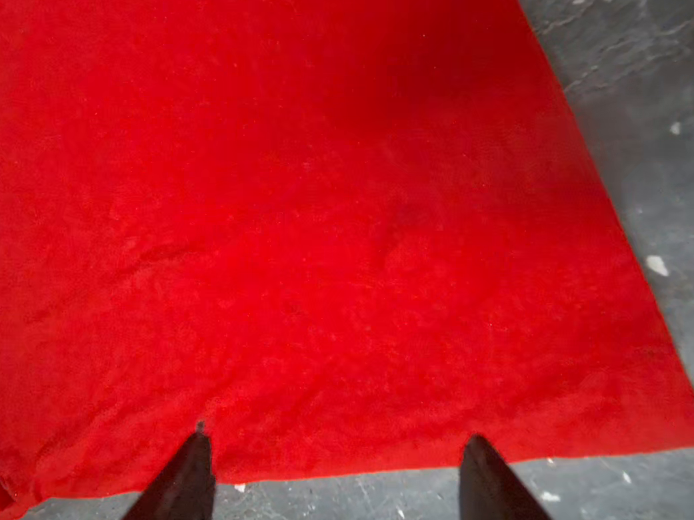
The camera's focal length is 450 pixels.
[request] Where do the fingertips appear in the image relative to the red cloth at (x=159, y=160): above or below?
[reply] below
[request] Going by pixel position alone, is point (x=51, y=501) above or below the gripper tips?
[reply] below
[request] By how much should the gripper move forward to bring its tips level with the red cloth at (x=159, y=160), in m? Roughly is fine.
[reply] 0.13 metres
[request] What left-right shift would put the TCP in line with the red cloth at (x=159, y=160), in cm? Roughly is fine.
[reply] left: 8 centimetres
